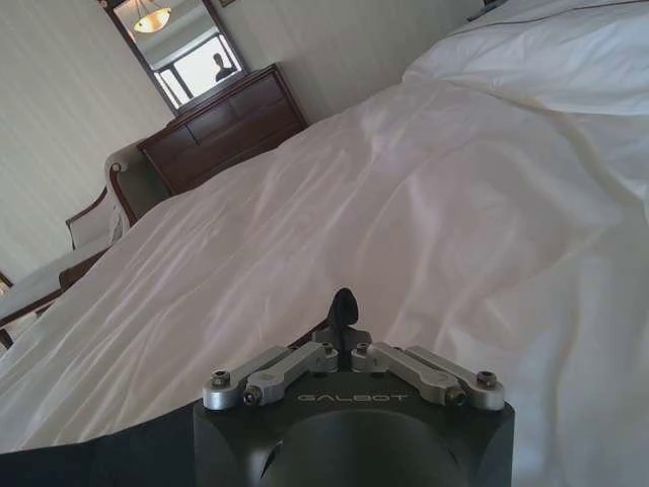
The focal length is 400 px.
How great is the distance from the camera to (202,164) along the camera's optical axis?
9.514 feet

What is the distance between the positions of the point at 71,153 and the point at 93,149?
0.194m

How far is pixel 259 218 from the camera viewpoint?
29.95 inches

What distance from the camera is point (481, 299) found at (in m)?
0.317

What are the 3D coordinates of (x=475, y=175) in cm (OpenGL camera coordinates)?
(18.5, 8.6, -47.3)

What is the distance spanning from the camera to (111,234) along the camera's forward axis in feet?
9.838

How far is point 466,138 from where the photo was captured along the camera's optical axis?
576mm

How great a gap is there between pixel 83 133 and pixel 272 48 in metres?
1.694

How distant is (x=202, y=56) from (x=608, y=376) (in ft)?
11.004

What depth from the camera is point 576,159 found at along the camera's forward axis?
0.411 metres

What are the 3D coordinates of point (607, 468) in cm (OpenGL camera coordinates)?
(13.5, -10.4, -18.5)

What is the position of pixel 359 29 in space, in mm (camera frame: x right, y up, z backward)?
(296, 1645, -2987)

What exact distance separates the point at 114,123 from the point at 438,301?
352.6 centimetres

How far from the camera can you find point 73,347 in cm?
66.4

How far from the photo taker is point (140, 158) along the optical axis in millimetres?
2860

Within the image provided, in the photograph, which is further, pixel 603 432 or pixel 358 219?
pixel 358 219

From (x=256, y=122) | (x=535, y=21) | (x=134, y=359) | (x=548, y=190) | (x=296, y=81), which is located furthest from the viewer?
(x=296, y=81)

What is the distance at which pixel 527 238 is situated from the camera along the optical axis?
34.2 cm

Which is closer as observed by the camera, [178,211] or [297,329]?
[297,329]

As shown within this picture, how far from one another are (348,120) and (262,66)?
7.344ft

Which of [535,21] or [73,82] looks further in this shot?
[73,82]

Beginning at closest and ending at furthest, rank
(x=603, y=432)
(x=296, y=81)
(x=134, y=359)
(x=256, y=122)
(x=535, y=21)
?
1. (x=603, y=432)
2. (x=134, y=359)
3. (x=535, y=21)
4. (x=256, y=122)
5. (x=296, y=81)

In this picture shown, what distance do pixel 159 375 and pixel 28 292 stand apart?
129.81 inches
